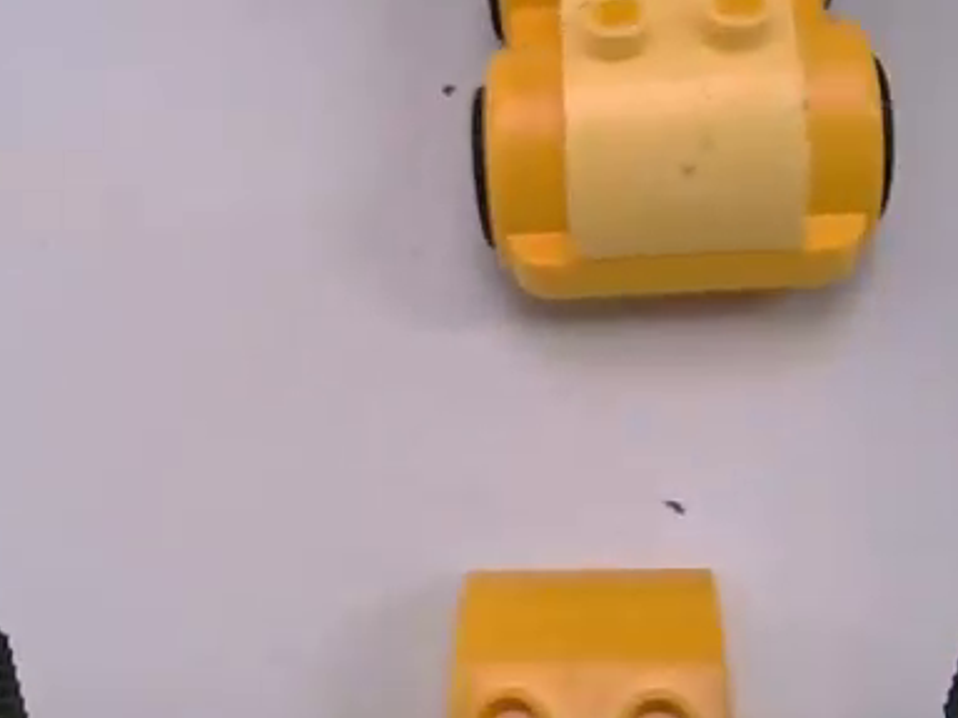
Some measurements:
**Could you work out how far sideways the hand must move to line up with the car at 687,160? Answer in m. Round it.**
Close to 0.03m right.

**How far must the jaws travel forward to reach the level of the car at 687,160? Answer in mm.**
55mm ahead.

